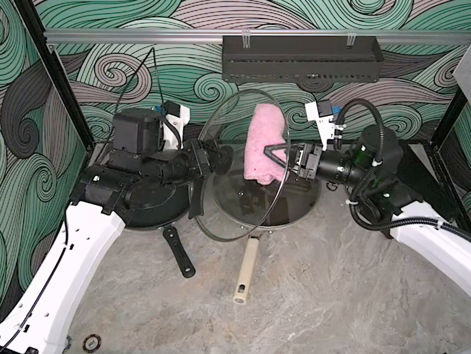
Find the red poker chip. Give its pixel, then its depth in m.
(91, 343), 0.826 m
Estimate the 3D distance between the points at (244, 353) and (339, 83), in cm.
79.4
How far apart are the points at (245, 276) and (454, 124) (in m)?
0.858
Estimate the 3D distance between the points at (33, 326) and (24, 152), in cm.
67.0
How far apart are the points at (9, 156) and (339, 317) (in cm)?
87.4
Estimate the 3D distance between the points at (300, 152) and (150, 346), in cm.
55.7
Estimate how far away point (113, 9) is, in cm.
94.4
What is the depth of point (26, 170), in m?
0.944
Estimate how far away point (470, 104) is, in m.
0.946
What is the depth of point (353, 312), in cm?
88.0
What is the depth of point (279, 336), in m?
0.837
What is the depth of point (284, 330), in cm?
85.1
